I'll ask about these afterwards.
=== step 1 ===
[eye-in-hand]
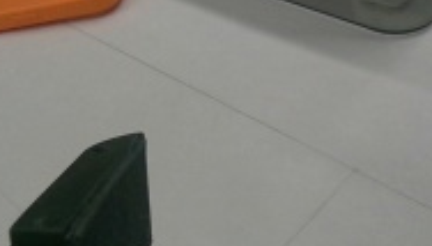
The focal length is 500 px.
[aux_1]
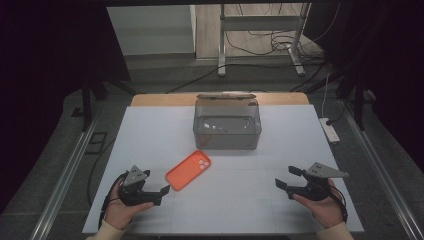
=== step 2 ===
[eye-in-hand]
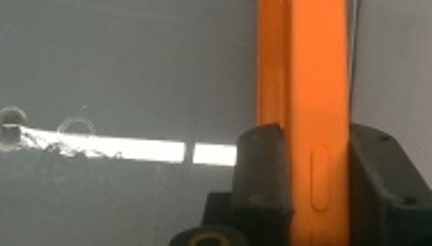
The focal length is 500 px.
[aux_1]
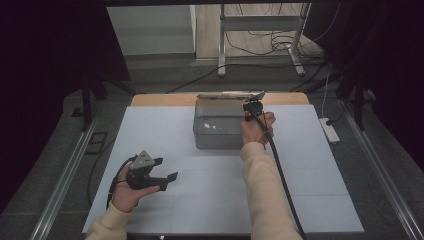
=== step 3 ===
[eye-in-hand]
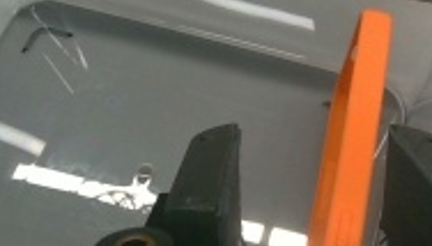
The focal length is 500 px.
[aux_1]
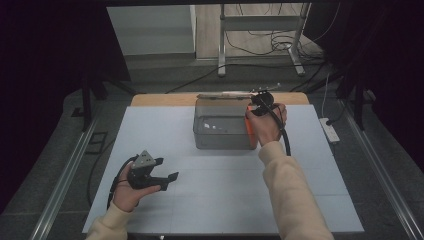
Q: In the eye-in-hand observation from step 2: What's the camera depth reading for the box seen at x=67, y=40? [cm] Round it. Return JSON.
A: {"answer_cm": 18}
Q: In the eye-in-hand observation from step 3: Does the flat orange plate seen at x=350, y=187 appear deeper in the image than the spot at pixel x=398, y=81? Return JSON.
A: {"answer": false}
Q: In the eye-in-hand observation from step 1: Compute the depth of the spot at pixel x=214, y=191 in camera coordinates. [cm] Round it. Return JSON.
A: {"answer_cm": 20}
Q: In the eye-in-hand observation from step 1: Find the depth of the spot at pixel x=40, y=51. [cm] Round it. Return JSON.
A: {"answer_cm": 30}
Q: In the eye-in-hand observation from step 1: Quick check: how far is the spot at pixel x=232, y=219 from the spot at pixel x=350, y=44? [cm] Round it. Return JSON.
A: {"answer_cm": 11}
